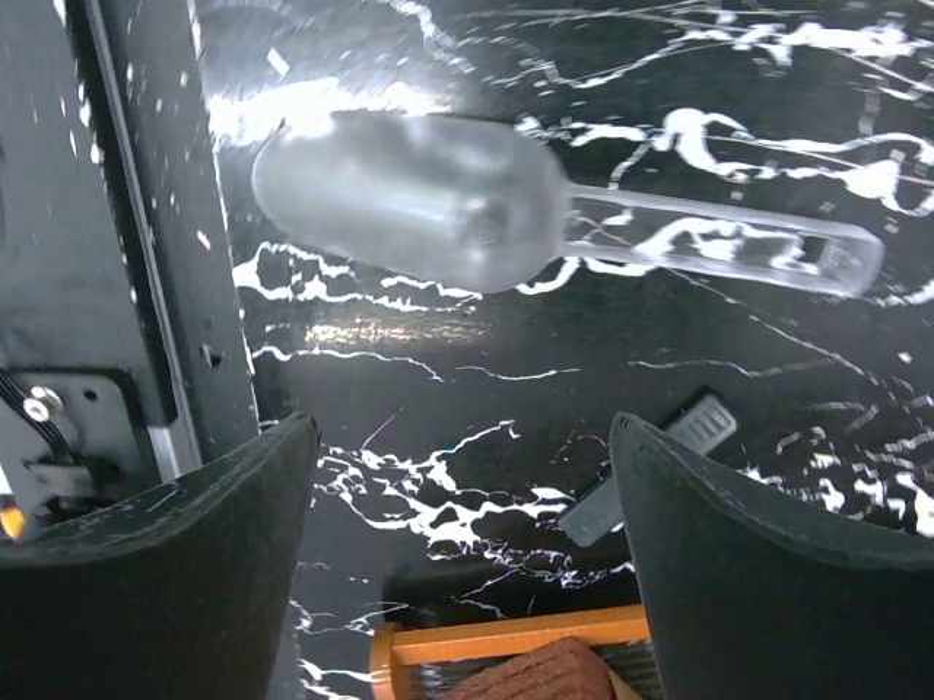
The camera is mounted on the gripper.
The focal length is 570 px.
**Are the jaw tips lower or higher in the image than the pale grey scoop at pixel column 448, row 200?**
Lower.

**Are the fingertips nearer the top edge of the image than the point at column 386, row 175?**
No.

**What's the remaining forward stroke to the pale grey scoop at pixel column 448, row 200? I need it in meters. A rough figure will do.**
0.09 m.

